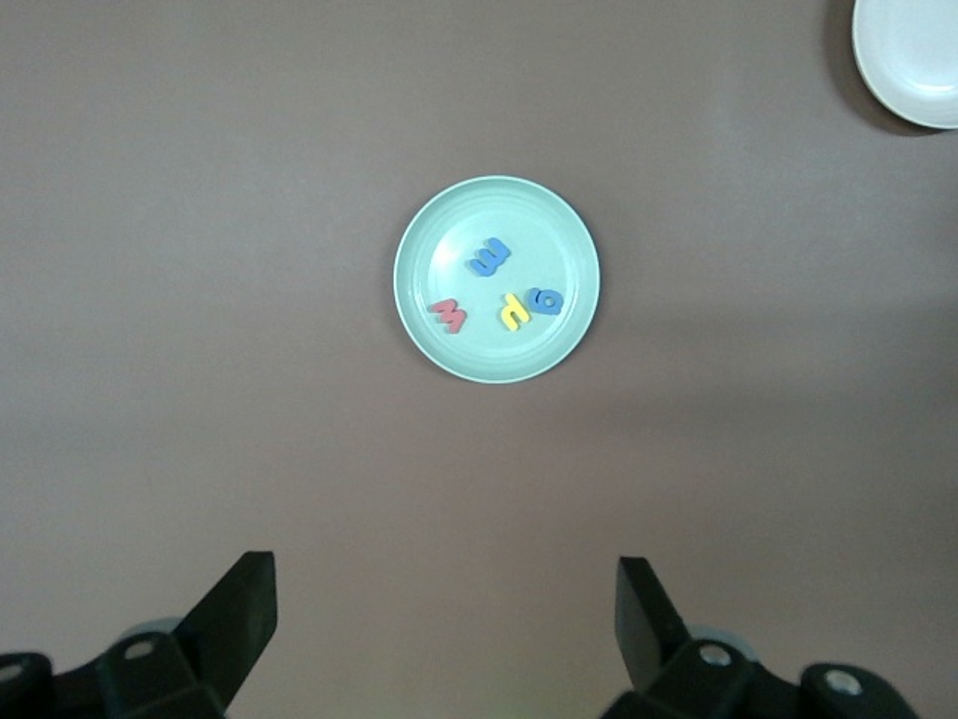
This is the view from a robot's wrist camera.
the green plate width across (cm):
20.0
